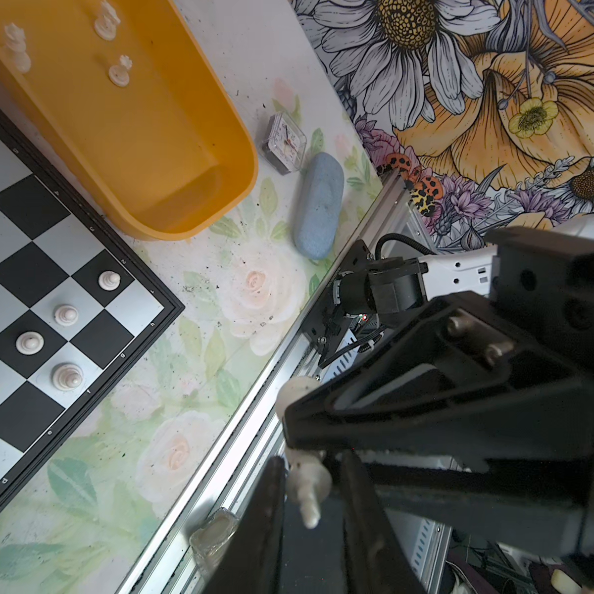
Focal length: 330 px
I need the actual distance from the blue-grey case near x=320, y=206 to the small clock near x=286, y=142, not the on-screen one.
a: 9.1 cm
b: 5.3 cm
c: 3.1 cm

a

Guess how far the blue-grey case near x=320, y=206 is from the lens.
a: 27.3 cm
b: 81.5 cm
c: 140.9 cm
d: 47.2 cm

d

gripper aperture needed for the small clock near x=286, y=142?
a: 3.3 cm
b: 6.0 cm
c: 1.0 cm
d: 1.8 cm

b

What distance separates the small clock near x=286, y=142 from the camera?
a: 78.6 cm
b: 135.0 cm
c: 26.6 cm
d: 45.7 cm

d

